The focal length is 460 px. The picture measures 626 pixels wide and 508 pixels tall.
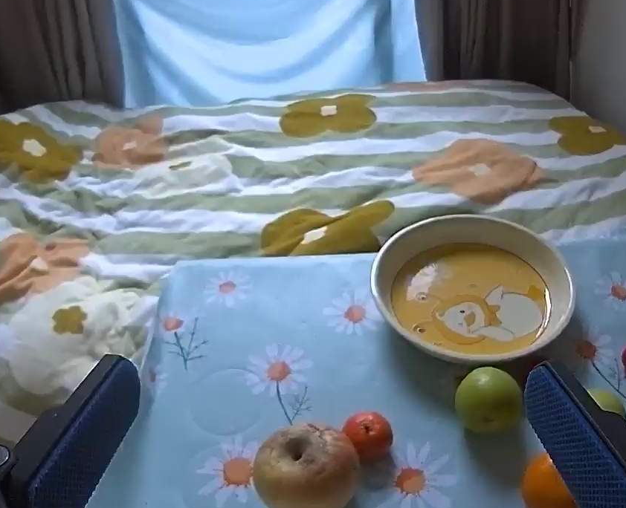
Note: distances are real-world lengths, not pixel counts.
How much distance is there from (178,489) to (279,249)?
54.9 centimetres

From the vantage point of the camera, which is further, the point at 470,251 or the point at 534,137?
the point at 534,137

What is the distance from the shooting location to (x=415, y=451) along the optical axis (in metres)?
0.326

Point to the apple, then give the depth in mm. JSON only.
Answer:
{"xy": [306, 470], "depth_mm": 265}

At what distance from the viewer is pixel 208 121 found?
123.1 cm

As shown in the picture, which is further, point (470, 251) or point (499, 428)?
point (470, 251)

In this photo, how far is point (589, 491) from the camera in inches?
2.88

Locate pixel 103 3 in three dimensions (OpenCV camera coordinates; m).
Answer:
(-0.747, -0.862, 1.308)

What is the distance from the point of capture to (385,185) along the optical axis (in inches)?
37.45

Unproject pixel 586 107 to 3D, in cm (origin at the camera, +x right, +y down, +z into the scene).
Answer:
(94.8, -50.1, 132.4)

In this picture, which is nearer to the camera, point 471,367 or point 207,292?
point 471,367

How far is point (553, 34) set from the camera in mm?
1327

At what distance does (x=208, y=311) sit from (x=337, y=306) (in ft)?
0.443

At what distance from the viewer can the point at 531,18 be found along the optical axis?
4.345 feet

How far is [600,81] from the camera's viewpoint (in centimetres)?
120.4

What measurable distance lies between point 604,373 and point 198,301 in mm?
415

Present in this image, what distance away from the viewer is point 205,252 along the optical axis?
33.79 inches

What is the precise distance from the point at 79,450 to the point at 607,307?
1.560ft
